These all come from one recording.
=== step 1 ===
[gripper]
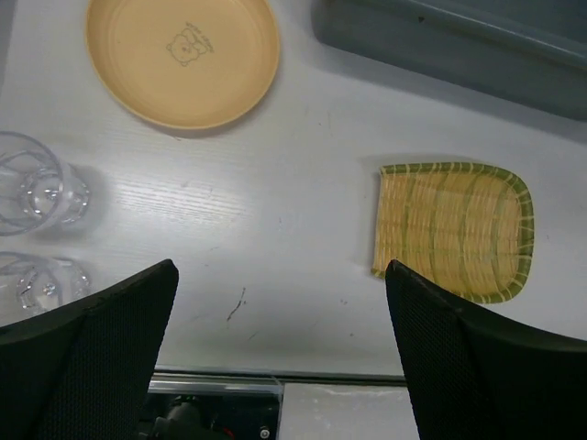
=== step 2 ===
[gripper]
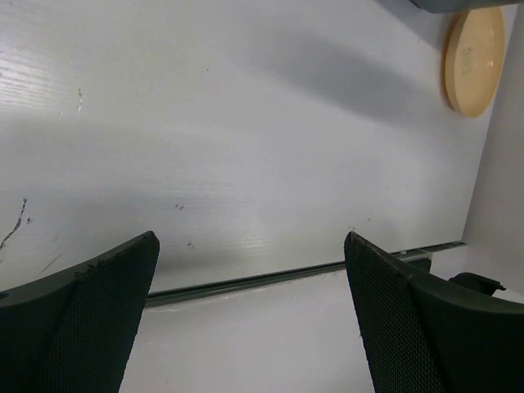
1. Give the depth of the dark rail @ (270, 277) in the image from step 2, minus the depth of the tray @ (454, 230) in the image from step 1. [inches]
-2.4 inches
